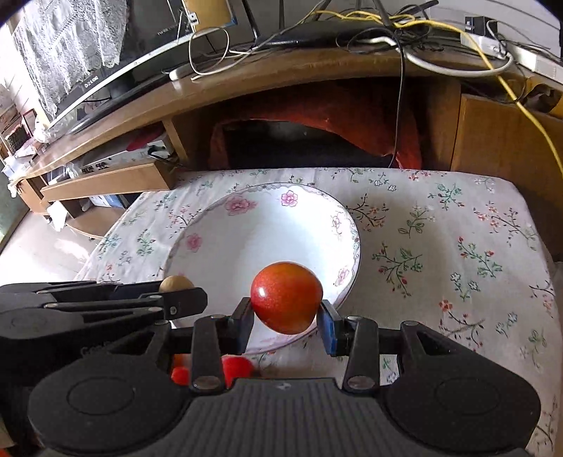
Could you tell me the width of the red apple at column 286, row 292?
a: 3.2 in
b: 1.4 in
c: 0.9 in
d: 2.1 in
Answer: b: 1.4 in
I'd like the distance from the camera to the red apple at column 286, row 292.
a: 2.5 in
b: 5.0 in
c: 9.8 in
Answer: b: 5.0 in
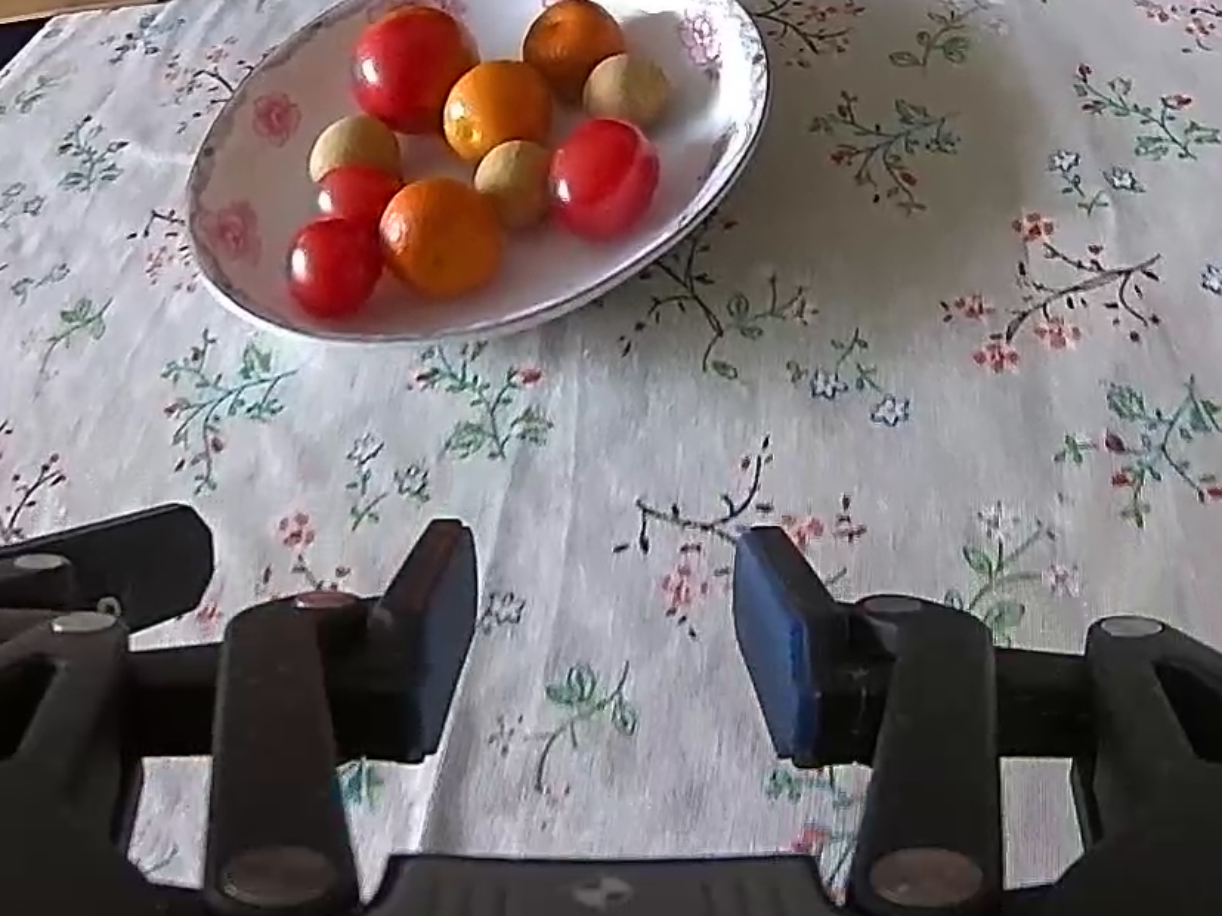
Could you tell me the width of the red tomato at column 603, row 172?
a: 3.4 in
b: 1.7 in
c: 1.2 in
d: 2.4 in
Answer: c: 1.2 in
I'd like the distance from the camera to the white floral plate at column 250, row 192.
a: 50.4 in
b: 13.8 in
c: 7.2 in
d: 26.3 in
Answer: b: 13.8 in
